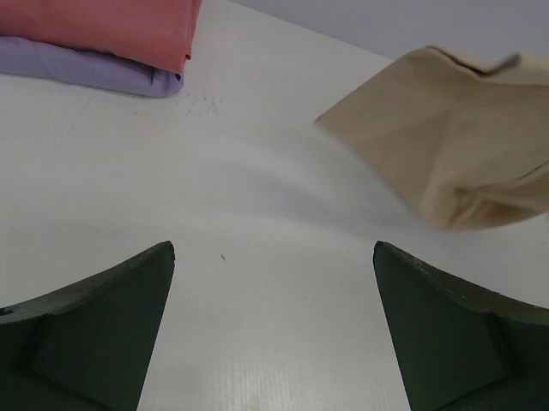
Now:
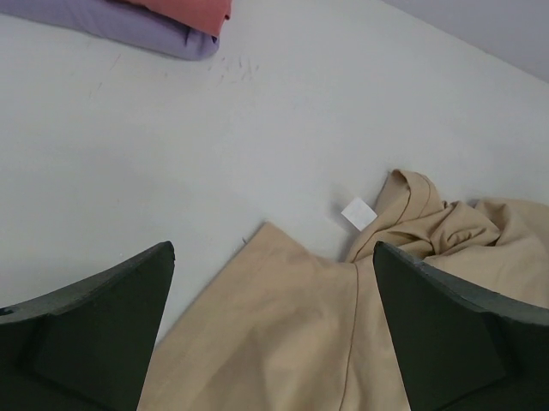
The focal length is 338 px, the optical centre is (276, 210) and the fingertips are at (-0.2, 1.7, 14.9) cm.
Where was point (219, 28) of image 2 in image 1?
[181, 66]
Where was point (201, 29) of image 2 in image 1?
[164, 68]
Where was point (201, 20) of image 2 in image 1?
[163, 60]
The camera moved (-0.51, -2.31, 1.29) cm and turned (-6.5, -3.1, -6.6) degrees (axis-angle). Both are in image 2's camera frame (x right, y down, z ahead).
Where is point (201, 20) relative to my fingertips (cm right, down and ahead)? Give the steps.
Match in image 1: (163, 60)
Lens distortion: small
Without the rotation = (163, 60) rotated by (6.5, 3.1, 6.6) degrees = (198, 3)
Parallax in y = 3 - 20 = -17 px
Pixels from centre = 3 - 210 = -207 px
Depth = (focal length * move down - pixels from centre * move ahead) / parallax = (338 * (-2.31) - (-207) * 1.29) / (-17) = (-780.78 - (-267.03)) / (-17) = -513.75 / (-17) = 30.2 cm
Right of the camera ≈ -6.8 cm
Down from the camera ≈ -17.3 cm
Offset = (right, down, depth) - fingertips = (-6.8, -17.3, 30.2) - (-0.2, 1.7, 14.9) = (-6.6, -19.0, 15.3) cm
Between the fingers? no
